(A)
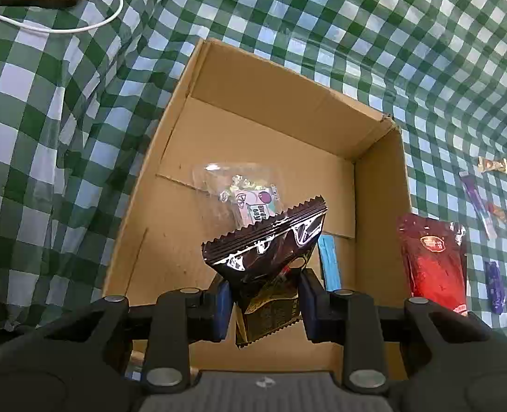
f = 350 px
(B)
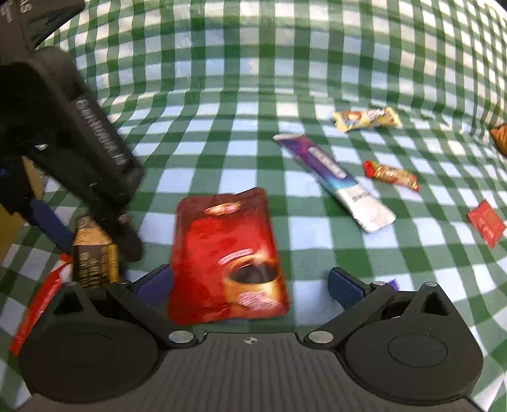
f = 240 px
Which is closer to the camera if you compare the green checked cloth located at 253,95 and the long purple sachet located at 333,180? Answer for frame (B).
The long purple sachet
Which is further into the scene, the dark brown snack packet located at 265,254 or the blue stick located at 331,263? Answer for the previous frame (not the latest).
The blue stick
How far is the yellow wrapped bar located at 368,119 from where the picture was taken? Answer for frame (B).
0.307 metres
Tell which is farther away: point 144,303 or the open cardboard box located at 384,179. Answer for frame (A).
The open cardboard box located at 384,179
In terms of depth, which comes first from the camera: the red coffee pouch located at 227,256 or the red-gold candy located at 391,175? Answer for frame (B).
The red coffee pouch
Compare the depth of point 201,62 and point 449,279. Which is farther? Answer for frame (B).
Point 201,62
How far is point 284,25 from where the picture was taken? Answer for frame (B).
0.315 metres
